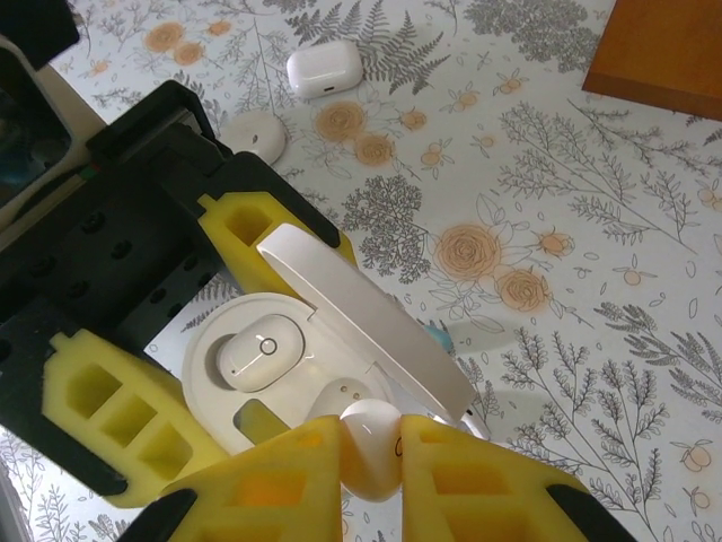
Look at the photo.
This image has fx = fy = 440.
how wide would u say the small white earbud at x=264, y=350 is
1.5 cm.
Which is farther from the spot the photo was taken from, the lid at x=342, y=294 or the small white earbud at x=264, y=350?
The small white earbud.
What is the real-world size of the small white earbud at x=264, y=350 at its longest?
2.2 cm.
